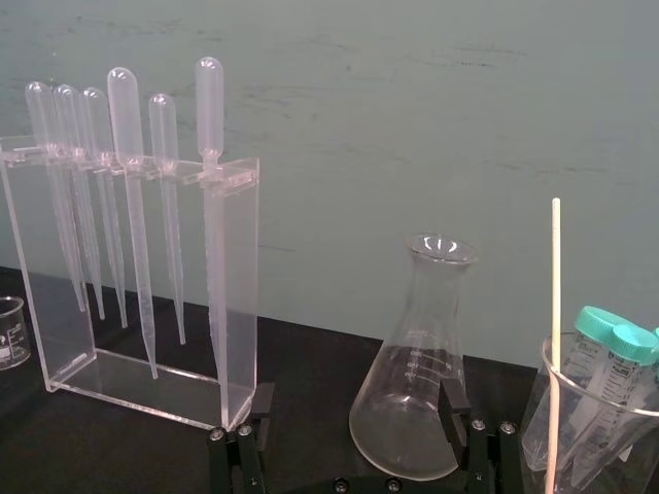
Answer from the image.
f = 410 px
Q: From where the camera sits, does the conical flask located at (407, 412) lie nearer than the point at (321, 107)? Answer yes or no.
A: yes
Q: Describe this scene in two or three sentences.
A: Lab equipment stands on a black surface in front of a plain grey-green wall. A clear rack on the left holds several plastic droppers, with part of a small glass beaker beside it, and an empty glass flask stands near the middle. On the right, a clear container holds a thin wooden stick and tubes with turquoise caps.
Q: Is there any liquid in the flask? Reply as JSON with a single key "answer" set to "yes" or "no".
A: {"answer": "no"}
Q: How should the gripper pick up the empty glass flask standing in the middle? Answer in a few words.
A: Gently, by its neck.
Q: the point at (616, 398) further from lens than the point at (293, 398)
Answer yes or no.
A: no
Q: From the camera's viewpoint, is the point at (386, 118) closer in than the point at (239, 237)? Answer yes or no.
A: no
